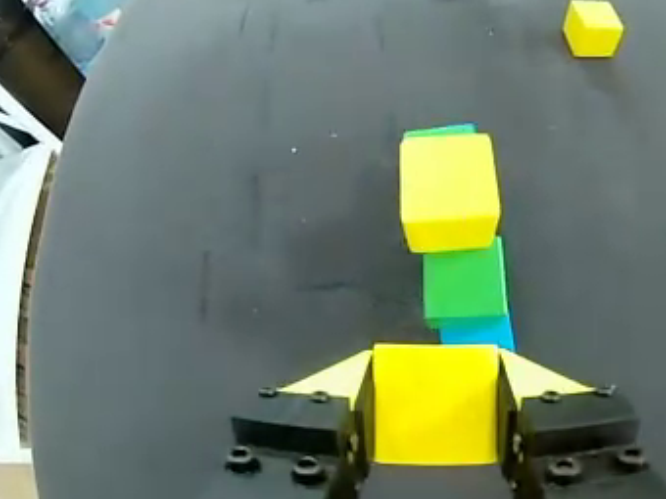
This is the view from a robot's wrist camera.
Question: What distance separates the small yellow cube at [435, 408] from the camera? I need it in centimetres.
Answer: 9.8 cm

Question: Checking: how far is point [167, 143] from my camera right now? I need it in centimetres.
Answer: 28.2 cm

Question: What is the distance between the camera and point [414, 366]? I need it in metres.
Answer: 0.103 m

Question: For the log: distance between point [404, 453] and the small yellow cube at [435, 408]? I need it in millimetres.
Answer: 15 mm

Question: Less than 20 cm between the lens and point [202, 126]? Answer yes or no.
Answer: no

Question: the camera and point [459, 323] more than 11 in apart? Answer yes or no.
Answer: no

